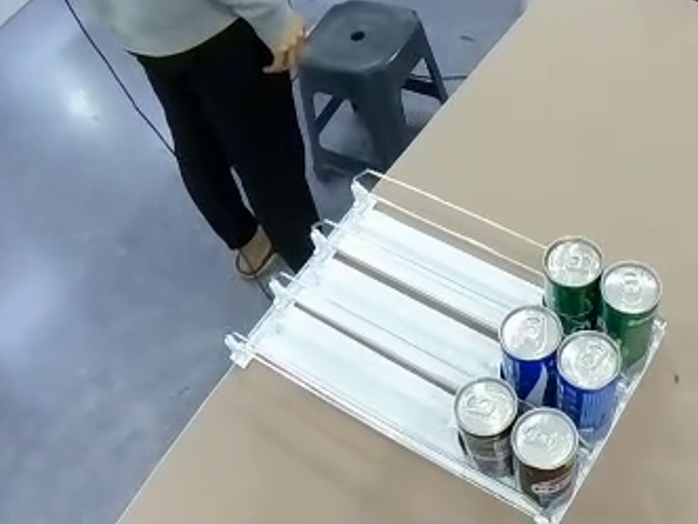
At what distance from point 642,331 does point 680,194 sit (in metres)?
0.260

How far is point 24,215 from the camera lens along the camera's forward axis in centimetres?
234.7

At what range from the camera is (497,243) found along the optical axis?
31.93 inches

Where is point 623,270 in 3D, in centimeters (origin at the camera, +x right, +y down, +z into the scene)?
(22.7, 0.5, 60.1)

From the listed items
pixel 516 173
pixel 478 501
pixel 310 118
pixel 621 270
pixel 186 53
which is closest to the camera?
pixel 621 270

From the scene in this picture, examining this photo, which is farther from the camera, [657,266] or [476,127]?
[476,127]

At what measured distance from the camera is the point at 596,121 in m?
0.880

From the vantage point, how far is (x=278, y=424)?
29.60 inches

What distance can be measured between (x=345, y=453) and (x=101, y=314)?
4.915ft

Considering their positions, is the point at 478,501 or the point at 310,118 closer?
the point at 478,501

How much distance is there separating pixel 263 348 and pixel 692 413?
1.452 ft

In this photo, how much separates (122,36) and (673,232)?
925mm

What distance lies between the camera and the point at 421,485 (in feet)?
2.244

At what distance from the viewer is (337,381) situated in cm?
75.6

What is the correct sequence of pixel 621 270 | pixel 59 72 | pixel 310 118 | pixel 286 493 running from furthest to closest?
1. pixel 59 72
2. pixel 310 118
3. pixel 286 493
4. pixel 621 270

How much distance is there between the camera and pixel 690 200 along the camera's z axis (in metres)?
0.788

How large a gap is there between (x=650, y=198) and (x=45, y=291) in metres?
1.840

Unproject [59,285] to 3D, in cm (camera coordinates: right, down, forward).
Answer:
(-86.2, 5.5, 214.3)

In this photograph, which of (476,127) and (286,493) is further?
(476,127)

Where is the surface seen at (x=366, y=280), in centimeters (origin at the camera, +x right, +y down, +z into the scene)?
(1.9, 2.0, 81.6)

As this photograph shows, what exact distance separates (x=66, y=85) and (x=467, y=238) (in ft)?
7.595

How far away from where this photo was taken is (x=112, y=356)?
1.962 metres

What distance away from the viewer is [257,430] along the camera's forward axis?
75.2 centimetres
